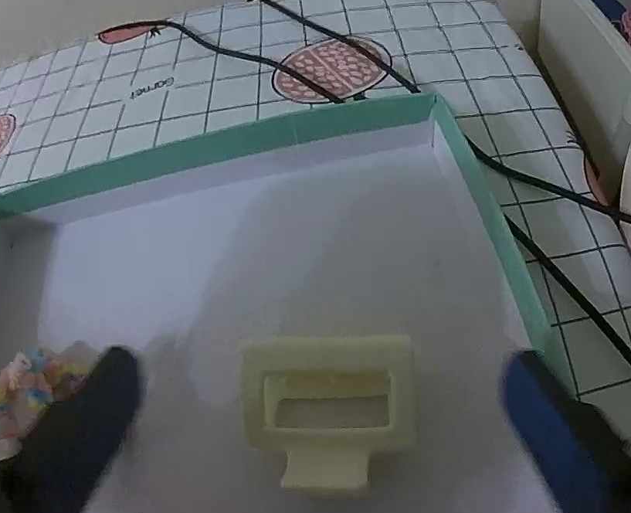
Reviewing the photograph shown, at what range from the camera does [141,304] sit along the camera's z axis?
18.6cm

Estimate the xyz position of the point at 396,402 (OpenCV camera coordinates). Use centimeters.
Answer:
(2.3, 4.1, 12.9)

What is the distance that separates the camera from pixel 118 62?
0.295 metres

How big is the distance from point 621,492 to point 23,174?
309 mm

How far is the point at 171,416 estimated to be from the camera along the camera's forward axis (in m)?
0.161

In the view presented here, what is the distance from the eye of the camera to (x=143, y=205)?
212mm

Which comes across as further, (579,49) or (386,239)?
(579,49)

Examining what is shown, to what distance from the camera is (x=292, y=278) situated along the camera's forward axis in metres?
0.183

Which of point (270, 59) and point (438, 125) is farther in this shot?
point (270, 59)

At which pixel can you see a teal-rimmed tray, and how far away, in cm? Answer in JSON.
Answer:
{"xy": [232, 139], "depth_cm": 19.5}

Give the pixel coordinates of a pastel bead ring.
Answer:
(39,379)

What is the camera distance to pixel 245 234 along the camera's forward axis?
7.75 inches

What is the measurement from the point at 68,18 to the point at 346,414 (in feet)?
1.372

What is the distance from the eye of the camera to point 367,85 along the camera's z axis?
0.244 meters

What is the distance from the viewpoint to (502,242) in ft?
0.500

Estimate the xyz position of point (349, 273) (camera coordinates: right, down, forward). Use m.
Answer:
(0.013, 0.006, 0.181)

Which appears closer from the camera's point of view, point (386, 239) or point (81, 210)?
point (386, 239)

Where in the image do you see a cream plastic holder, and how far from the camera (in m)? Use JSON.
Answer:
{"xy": [328, 413], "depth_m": 0.154}

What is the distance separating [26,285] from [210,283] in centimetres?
9.8

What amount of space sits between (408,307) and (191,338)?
8.2cm

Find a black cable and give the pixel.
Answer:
[568,193]
